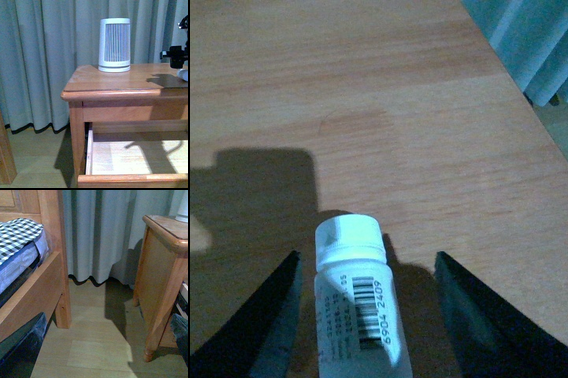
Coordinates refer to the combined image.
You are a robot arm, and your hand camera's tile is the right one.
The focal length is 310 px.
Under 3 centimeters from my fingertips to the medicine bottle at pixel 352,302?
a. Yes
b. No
a. Yes
